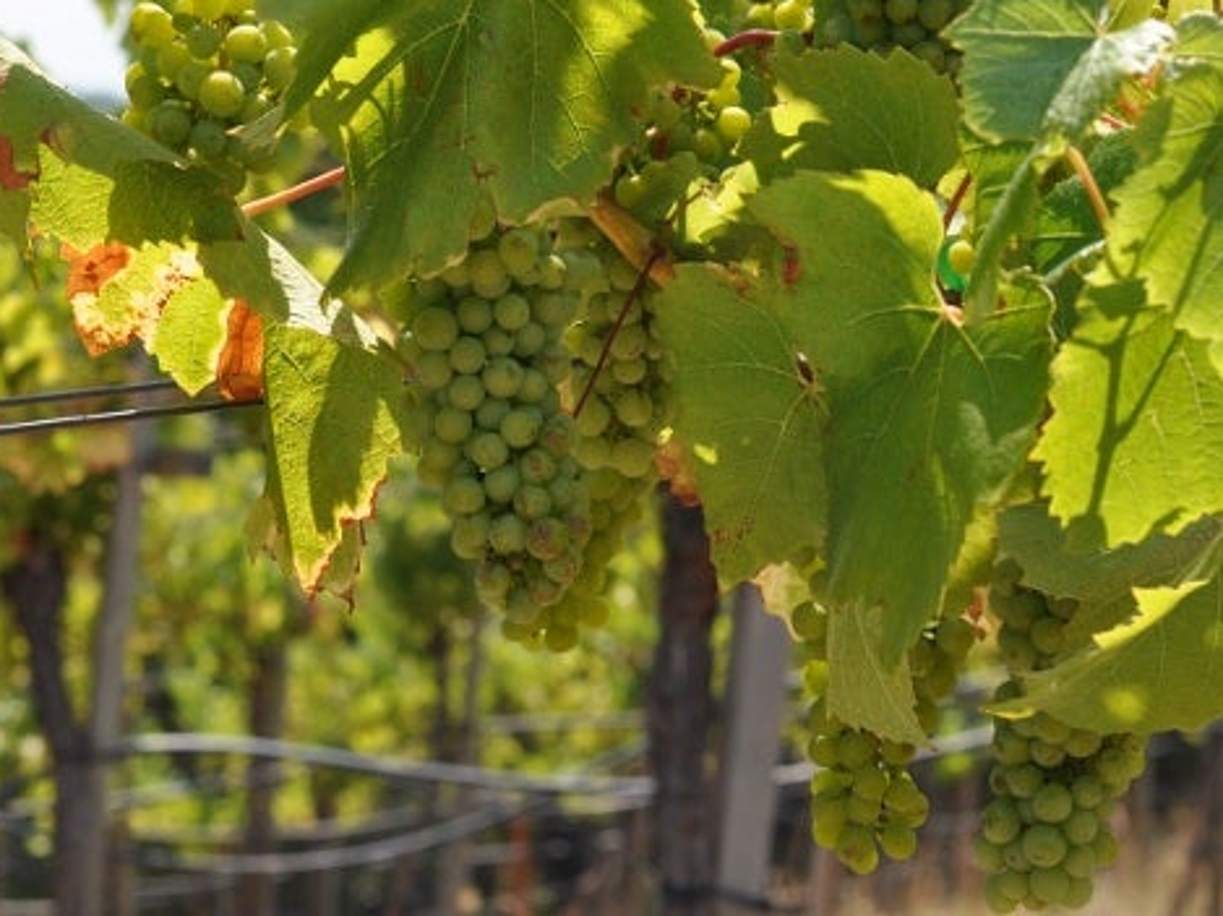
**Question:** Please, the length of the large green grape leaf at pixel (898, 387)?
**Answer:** 14.3 centimetres

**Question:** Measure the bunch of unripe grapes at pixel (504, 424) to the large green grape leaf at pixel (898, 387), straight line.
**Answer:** 15.2 centimetres

